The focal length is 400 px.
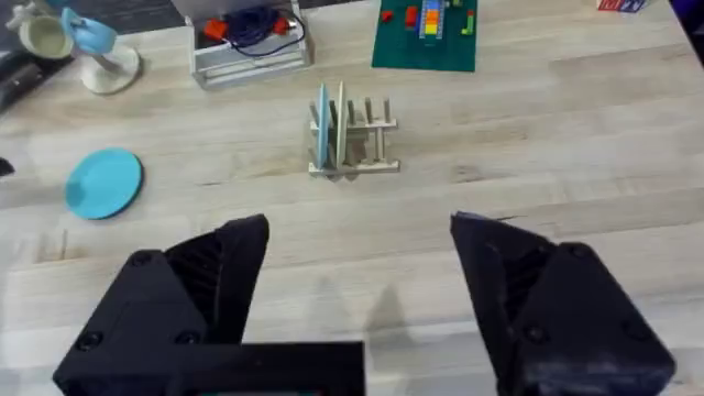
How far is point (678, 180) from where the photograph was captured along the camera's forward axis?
525mm

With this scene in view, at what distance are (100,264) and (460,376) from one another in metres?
0.499

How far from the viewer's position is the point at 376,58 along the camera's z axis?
2.116ft

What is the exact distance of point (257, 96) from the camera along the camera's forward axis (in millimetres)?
642

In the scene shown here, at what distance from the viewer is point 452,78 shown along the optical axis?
619 millimetres

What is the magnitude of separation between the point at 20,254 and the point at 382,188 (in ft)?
1.734

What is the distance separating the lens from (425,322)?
490mm

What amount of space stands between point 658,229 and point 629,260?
0.058 metres

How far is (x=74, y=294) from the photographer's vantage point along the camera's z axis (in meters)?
0.548

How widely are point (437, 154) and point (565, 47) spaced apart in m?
0.273

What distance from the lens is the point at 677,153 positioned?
539 millimetres

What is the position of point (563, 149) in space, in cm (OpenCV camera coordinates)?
(28.7, -6.0, 55.7)

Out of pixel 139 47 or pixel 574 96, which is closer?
pixel 574 96

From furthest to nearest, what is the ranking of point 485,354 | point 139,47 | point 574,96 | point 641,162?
point 139,47
point 574,96
point 641,162
point 485,354

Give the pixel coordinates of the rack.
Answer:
[352,154]

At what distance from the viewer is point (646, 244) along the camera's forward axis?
0.499 meters

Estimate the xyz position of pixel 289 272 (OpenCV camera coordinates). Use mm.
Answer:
(-88, 106, 530)

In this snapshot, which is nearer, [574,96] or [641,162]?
[641,162]
